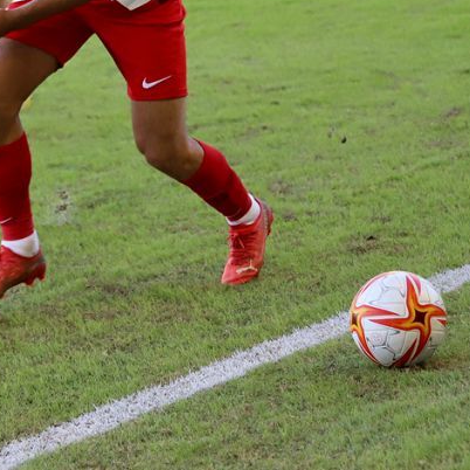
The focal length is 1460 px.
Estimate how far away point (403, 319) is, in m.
4.230
